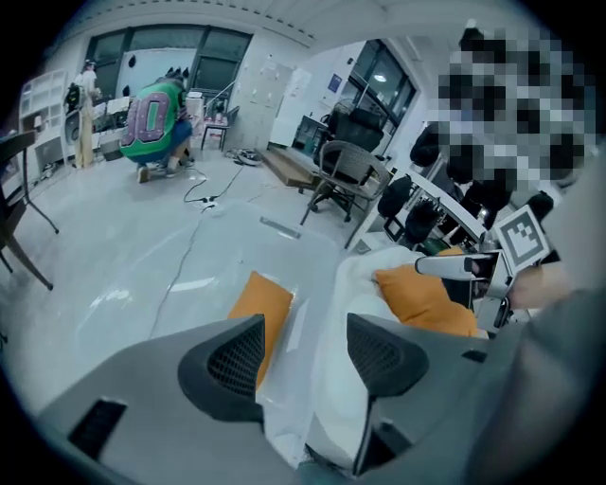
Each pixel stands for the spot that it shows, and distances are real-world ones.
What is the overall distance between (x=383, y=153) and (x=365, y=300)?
6.935m

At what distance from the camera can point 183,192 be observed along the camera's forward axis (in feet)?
2.859

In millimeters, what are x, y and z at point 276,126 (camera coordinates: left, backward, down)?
(584, -2382, -2391)

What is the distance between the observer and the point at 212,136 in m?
2.058

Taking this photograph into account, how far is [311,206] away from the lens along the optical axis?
1.321 m

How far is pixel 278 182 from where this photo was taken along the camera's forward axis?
1634mm

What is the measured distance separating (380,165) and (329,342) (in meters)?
1.235

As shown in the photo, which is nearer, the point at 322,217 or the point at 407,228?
the point at 407,228

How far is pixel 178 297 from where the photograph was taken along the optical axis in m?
0.418

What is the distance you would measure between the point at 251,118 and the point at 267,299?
3.136 metres

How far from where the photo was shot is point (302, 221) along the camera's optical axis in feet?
3.319

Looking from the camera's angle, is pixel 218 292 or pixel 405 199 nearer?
pixel 218 292

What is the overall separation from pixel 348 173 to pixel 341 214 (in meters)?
0.499

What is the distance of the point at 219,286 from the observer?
521mm

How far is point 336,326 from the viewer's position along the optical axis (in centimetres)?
26.9

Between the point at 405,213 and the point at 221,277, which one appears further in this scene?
the point at 405,213

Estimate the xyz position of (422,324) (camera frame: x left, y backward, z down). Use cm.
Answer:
(-31.8, -29.5, 21.8)

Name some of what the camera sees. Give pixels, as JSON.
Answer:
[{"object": "green jersey", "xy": [152, 124]}]
